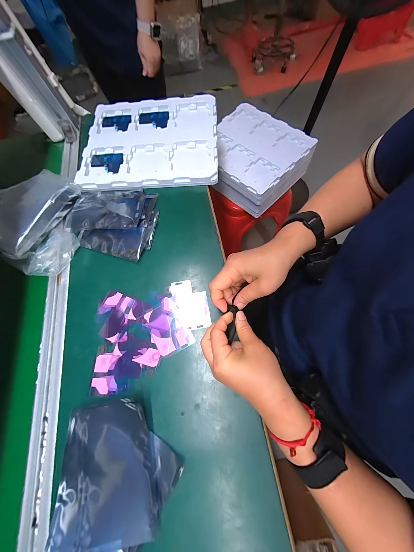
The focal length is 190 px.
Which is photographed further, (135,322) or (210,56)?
(210,56)

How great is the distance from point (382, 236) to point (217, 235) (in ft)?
0.796

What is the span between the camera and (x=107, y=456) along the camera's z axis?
0.244 meters

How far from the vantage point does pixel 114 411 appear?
10.24 inches

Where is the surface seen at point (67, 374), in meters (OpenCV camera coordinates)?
(-0.223, 0.157, 0.297)

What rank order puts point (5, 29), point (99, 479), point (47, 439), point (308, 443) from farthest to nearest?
point (5, 29)
point (47, 439)
point (99, 479)
point (308, 443)

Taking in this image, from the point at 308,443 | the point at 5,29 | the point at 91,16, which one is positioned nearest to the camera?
the point at 308,443

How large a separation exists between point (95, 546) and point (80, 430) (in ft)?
0.385

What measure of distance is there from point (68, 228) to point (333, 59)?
95.9 cm

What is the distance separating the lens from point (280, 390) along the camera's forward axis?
7.72 inches

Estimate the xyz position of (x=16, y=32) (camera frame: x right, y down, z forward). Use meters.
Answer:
(-0.364, -0.465, 0.356)

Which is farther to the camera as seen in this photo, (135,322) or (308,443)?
(135,322)

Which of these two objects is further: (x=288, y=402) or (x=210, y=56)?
(x=210, y=56)

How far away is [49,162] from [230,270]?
68.1cm

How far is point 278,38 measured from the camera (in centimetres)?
168.7

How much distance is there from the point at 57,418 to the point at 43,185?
435mm

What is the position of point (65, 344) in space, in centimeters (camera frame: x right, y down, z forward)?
(-24.0, 11.6, 31.6)

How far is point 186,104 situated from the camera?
48.3 centimetres

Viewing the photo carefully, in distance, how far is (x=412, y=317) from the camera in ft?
0.451

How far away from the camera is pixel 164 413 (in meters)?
0.268

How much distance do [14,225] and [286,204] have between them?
81.3cm

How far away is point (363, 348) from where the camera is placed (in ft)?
0.530

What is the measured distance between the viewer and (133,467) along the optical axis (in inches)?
9.47
